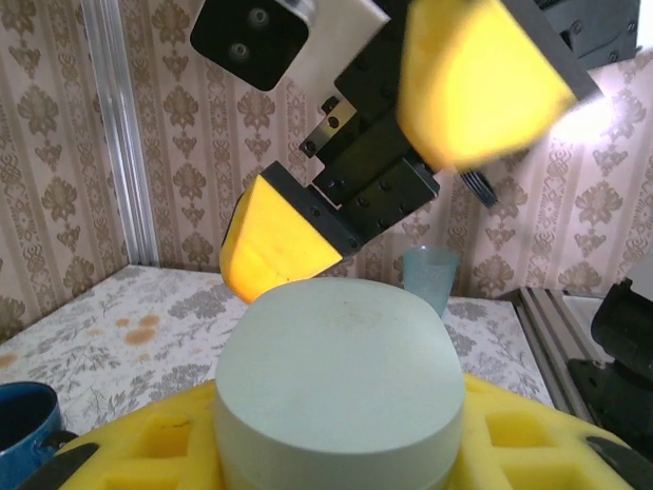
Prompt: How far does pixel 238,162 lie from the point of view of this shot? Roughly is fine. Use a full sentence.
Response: Pixel 238,162 appears at a camera distance of 0.74 meters.

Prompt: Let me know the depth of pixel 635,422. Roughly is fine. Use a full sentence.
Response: Pixel 635,422 has a depth from the camera of 0.39 meters.

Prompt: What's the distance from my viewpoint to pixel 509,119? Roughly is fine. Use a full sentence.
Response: Pixel 509,119 lies at roughly 0.09 meters from the camera.

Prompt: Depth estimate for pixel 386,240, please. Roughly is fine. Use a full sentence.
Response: The photo places pixel 386,240 at a depth of 0.73 meters.

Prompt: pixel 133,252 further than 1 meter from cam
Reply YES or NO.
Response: NO

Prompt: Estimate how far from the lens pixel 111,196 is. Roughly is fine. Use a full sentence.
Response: The camera sees pixel 111,196 at a depth of 0.77 meters.

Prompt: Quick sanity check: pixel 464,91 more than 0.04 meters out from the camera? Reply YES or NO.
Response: YES

